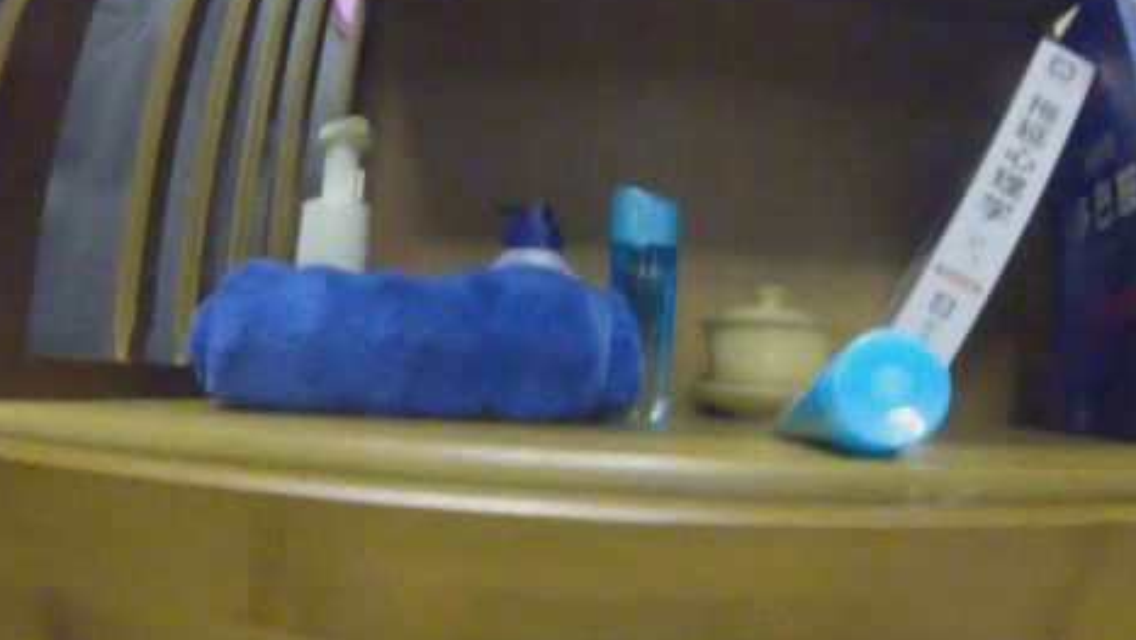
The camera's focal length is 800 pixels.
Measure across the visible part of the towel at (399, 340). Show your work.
True span ~ 17.0 cm
Opposite edges: (190, 336), (638, 345)
Apparent span = sqrt((638 - 190)**2 + (345 - 336)**2) = 448 px
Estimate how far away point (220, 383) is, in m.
0.259
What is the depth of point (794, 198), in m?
0.515
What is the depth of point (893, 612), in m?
0.155
